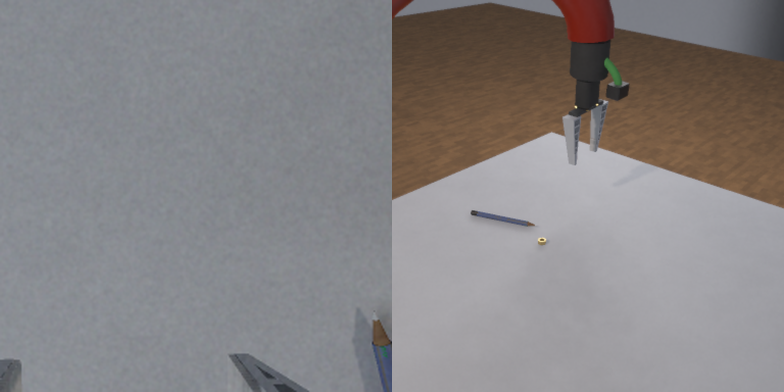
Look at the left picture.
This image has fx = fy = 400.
**depth of the spot at pixel column 112, row 366**
215 mm

**Can you estimate how far the spot at pixel column 112, row 366 is from the spot at pixel column 154, row 39?**
178 mm

**Work out how far the spot at pixel column 282, row 349 is from the camera's viewpoint.**
231 mm

**What depth would a depth sensor at the camera report for the spot at pixel column 154, row 39?**
216 mm

**Looking at this photo, what's the depth of the spot at pixel column 102, row 302?**
213 mm

